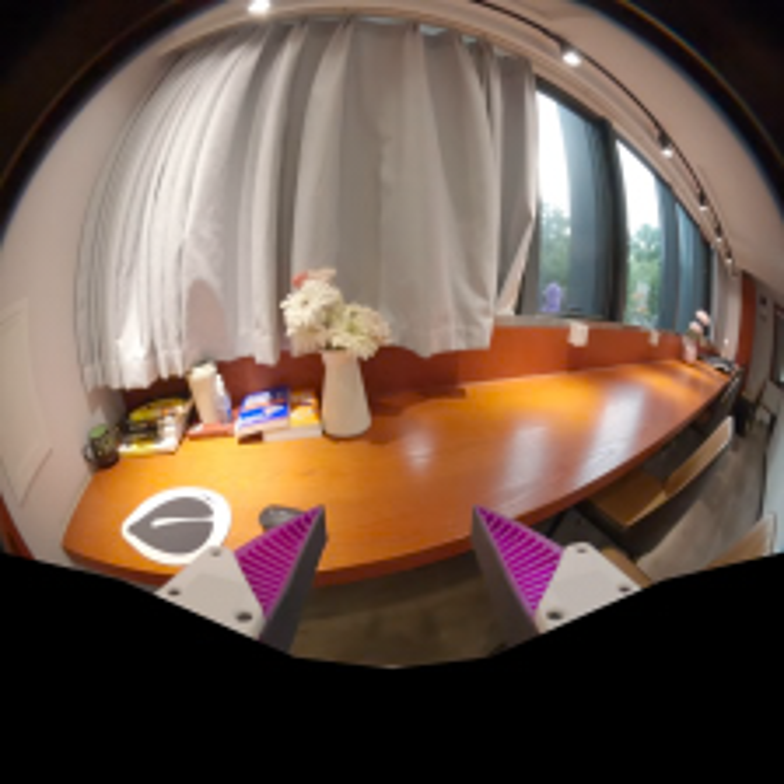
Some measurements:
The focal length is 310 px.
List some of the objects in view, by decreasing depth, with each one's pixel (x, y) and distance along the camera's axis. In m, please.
blue snack box: [271, 407]; 0.764 m
white vase: [344, 404]; 0.730 m
white bottle: [201, 383]; 0.687 m
white flower bouquet: [316, 316]; 0.583 m
black computer mouse: [271, 516]; 0.446 m
black and white mat: [176, 523]; 0.426 m

